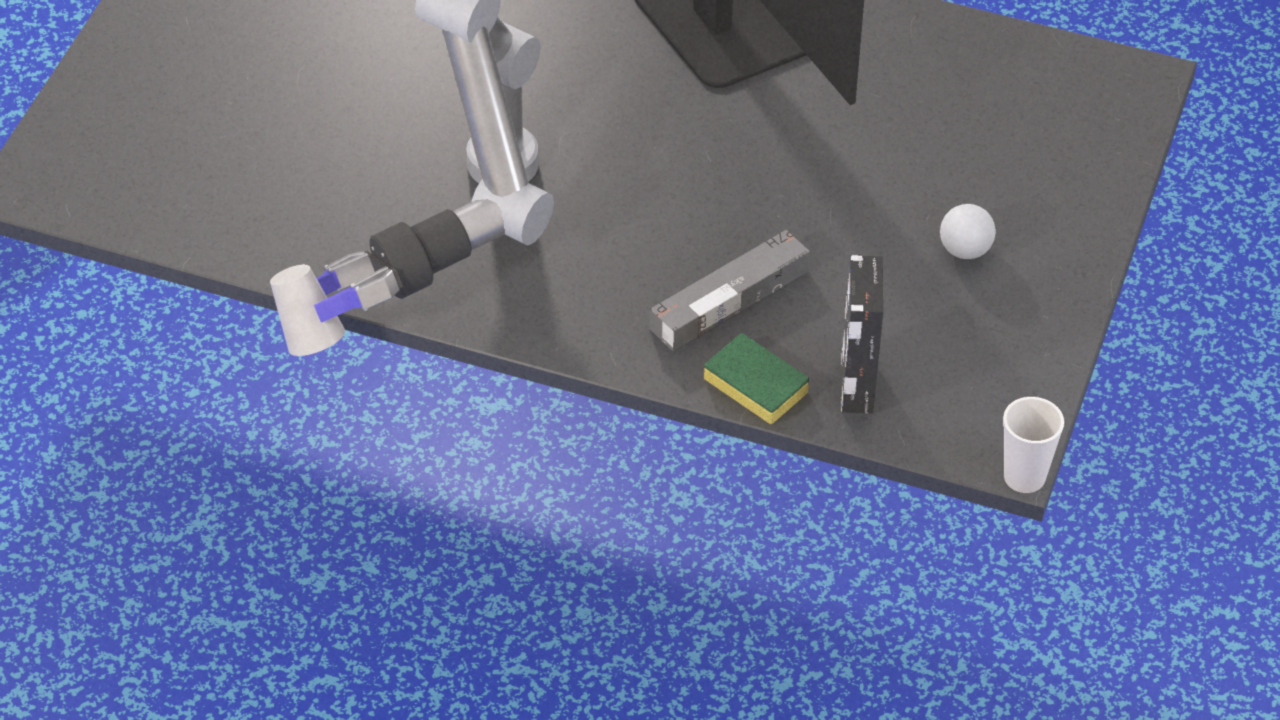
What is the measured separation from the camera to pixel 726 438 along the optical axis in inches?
189.66

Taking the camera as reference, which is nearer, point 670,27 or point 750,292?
point 750,292

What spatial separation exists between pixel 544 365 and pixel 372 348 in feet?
3.445

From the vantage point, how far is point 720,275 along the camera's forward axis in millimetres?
3959

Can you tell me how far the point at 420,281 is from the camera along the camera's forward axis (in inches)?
151.29

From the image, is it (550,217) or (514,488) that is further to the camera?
(514,488)

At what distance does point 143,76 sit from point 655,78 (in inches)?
25.68

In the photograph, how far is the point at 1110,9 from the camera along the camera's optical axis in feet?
17.781

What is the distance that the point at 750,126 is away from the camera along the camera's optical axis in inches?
164.38

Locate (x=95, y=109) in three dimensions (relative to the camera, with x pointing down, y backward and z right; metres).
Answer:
(-0.316, -4.182, -0.687)

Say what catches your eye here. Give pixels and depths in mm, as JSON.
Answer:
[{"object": "box", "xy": [862, 334], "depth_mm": 3764}, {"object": "sponge", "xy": [756, 378], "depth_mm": 3868}]

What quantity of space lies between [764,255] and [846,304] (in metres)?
0.176

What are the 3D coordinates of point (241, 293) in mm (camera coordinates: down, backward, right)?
(-80, -3998, -481)

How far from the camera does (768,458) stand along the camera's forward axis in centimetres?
479.4

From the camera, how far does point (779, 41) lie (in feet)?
13.983

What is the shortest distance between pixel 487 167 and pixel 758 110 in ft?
1.547

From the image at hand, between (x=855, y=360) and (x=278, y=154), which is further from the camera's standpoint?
(x=278, y=154)

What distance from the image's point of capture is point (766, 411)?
384.5cm
